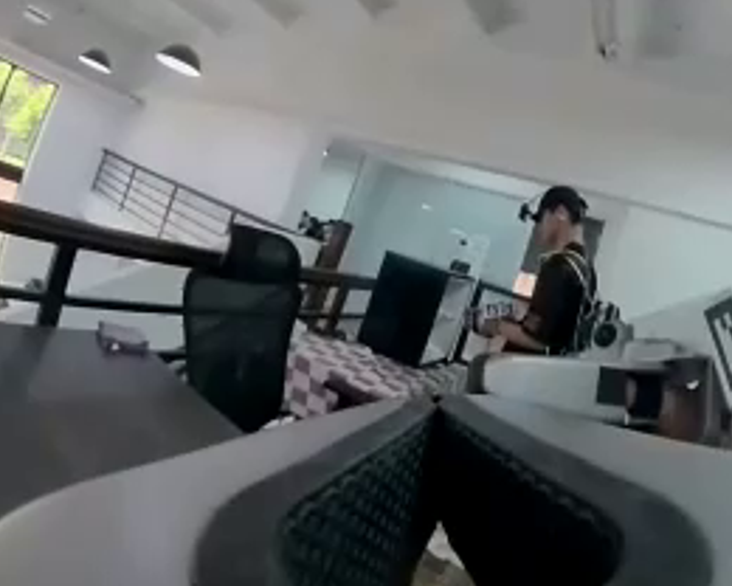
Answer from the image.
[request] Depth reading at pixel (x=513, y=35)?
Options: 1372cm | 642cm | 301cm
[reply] 301cm
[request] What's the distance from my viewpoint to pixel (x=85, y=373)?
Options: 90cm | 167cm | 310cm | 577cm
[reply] 90cm
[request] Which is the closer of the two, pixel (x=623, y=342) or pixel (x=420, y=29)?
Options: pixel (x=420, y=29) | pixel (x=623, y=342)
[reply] pixel (x=623, y=342)
